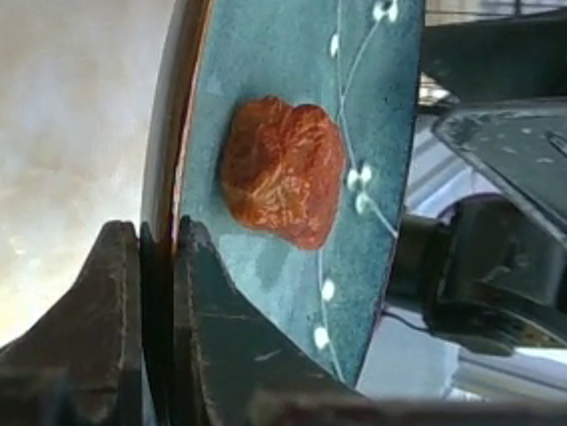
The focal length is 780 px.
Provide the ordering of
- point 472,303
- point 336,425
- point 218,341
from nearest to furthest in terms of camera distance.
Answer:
point 336,425, point 218,341, point 472,303

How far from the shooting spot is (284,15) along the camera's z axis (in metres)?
0.202

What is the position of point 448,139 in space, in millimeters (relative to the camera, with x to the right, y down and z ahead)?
(53, -25, 267)

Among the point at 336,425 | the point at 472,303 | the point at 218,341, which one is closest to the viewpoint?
the point at 336,425

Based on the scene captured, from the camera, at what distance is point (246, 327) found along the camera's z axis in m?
0.095

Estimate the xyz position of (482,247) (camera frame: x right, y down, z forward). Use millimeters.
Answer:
(111, 18, 473)

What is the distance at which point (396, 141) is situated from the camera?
0.973 feet

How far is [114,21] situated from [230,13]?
0.156m

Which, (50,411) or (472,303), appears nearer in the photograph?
(50,411)

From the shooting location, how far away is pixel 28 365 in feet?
0.261

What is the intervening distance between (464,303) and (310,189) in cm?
29.9

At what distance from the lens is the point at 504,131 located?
264mm

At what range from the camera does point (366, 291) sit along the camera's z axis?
0.956 ft

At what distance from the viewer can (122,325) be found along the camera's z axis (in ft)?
0.305

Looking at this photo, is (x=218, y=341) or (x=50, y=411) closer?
(x=50, y=411)

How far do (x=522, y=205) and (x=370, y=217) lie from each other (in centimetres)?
5.0

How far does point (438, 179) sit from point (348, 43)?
0.475 m

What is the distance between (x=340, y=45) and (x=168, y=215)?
0.137 m

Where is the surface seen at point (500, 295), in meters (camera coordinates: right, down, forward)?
(0.117, 0.044, 0.460)

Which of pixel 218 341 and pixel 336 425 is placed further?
pixel 218 341

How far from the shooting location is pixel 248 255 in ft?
0.667

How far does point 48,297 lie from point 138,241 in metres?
0.200

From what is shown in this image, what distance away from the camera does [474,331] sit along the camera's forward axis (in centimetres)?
47.1
